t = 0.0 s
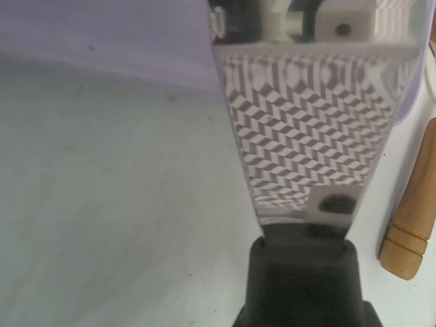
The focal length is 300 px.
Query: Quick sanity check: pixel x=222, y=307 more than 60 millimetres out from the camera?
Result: yes
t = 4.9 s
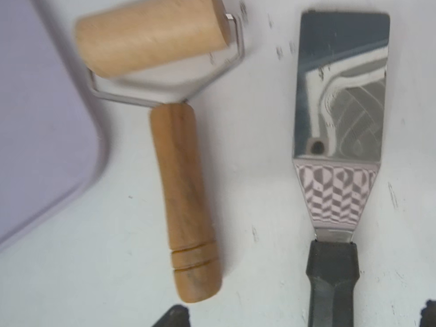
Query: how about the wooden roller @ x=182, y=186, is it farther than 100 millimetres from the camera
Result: yes
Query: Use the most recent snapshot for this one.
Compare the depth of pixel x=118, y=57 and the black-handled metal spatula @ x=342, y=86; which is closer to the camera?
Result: the black-handled metal spatula @ x=342, y=86
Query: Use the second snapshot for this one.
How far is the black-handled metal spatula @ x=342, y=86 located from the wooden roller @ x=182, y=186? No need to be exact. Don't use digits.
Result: one hundred twenty millimetres
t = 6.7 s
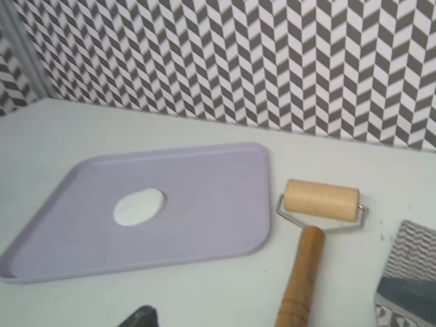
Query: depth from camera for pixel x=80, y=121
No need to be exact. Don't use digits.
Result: seven hundred four millimetres
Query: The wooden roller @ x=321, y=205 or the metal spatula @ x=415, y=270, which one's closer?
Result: the metal spatula
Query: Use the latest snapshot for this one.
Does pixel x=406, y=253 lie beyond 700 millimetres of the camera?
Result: no
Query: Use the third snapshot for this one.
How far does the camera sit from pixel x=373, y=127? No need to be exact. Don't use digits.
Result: four hundred eighty-one millimetres
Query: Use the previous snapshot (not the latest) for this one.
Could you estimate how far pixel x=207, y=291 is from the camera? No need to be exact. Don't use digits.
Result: one hundred ninety-two millimetres
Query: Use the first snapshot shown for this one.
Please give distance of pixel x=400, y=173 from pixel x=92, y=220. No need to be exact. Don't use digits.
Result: two hundred seventeen millimetres
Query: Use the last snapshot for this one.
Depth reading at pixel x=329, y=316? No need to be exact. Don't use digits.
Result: two hundred eighty-four millimetres
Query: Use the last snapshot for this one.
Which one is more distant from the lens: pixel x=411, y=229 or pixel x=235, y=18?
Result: pixel x=235, y=18
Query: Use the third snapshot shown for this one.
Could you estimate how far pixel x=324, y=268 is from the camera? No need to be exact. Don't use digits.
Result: three hundred twenty-four millimetres
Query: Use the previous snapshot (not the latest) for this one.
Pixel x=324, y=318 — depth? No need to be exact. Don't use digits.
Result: one hundred seventy-two millimetres
